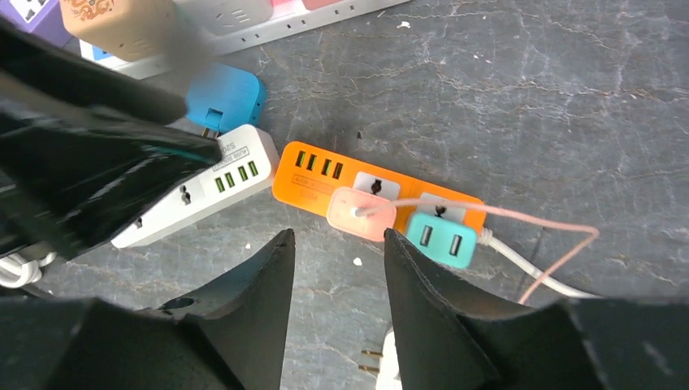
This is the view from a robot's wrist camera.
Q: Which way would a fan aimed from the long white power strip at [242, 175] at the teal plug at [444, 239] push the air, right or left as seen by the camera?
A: Right
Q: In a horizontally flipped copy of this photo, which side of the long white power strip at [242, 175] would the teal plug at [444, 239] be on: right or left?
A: Left
